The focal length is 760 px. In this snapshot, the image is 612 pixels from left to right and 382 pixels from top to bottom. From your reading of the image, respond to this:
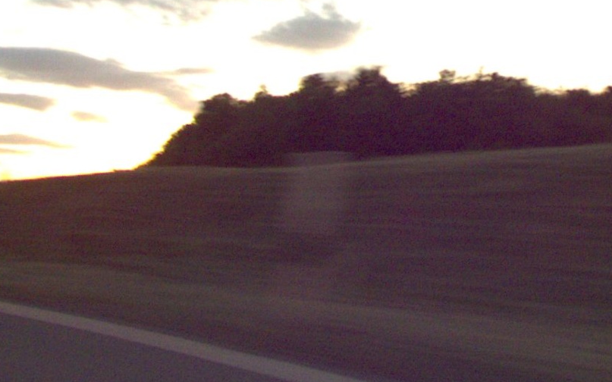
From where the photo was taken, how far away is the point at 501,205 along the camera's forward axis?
10.4 metres

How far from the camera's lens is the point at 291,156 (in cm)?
7486

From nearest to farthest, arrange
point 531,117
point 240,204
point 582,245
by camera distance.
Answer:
1. point 582,245
2. point 240,204
3. point 531,117

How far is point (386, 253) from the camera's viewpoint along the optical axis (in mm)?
10037

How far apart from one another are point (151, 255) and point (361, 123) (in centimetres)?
6449

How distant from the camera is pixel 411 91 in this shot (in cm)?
7567

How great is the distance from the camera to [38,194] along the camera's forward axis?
16.8 meters

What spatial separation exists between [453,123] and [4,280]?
2542 inches

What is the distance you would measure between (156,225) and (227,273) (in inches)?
135

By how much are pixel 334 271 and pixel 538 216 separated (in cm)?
282

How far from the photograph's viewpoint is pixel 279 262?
1085 centimetres

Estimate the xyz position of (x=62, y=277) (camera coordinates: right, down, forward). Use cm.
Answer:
(-340, 119, 1137)

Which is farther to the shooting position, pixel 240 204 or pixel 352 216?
pixel 240 204

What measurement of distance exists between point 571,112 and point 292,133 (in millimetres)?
27852

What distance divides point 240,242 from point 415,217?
274 cm

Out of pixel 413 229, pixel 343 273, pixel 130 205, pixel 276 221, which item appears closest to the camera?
pixel 343 273

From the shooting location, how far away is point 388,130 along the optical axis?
7429cm

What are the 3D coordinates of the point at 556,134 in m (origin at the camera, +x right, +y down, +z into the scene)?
(24.24, -5.32, 70.81)

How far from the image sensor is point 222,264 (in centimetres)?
1124

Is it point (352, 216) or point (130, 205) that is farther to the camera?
point (130, 205)

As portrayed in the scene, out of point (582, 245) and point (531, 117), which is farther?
point (531, 117)

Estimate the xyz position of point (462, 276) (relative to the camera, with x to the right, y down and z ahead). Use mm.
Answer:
(1887, 989, 8919)

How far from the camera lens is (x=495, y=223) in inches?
395
